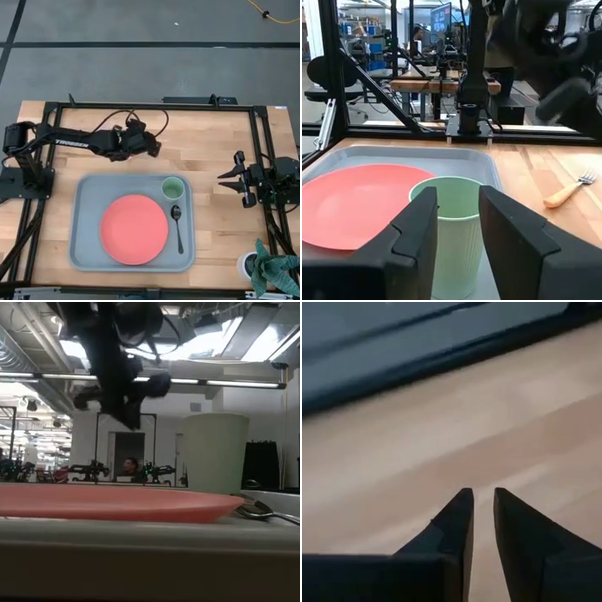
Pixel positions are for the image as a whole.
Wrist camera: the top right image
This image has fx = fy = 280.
1. How distant is the fork at pixel (569, 191) from the gripper fingertips, in mm?
446
